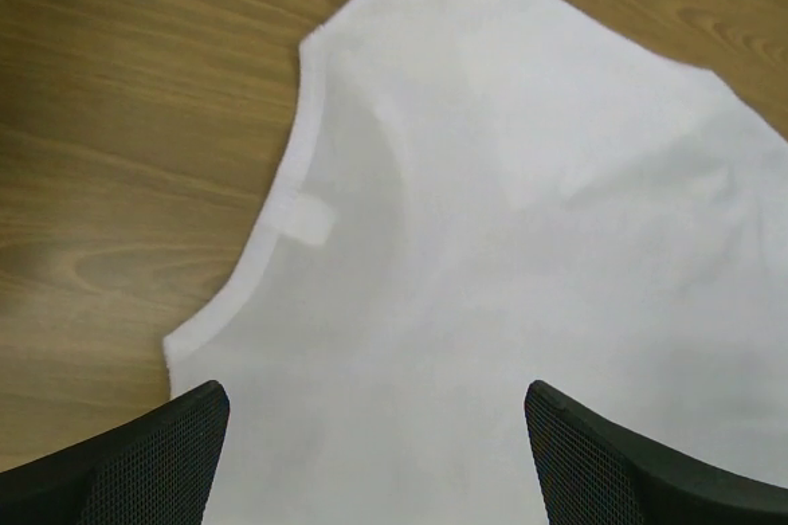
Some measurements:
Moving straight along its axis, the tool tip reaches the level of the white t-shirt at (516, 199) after 189 mm.
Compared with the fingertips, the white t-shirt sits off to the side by 82 mm right.
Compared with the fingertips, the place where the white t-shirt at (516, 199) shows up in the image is higher.
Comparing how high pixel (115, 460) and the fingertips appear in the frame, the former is lower.
